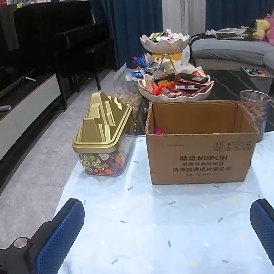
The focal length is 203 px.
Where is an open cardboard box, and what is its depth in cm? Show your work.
Pixel: (199, 145)
Edges: (146, 146), (261, 134)
Span in pixels = sqrt((261 - 146)^2 + (146 - 134)^2) = 116 px
True span ≈ 23.8 cm
Depth = focal length * true span / span in pixels = 203 * 23.8 / 116 = 41.7 cm
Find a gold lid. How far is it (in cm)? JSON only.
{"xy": [104, 136], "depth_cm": 46.2}
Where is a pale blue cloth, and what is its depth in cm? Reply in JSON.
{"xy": [186, 234], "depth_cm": 37.5}
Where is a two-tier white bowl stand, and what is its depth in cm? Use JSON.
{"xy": [176, 86], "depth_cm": 68.0}
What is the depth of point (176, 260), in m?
0.331
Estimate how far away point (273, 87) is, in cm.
182.9
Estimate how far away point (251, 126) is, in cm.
43.1
